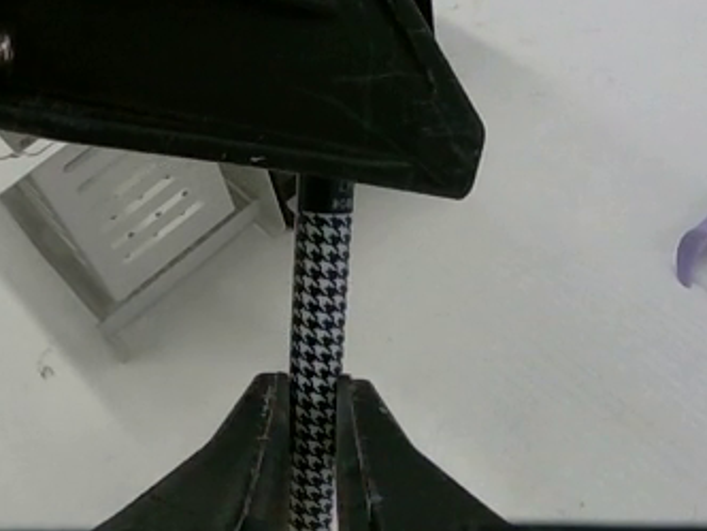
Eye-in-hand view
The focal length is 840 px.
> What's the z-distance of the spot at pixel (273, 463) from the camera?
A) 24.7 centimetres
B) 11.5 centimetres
B
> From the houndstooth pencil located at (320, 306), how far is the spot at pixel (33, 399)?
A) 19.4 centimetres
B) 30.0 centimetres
B
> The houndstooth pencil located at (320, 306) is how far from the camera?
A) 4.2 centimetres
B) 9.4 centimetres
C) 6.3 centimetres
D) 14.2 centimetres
D
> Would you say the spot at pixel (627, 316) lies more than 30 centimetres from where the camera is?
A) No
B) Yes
B
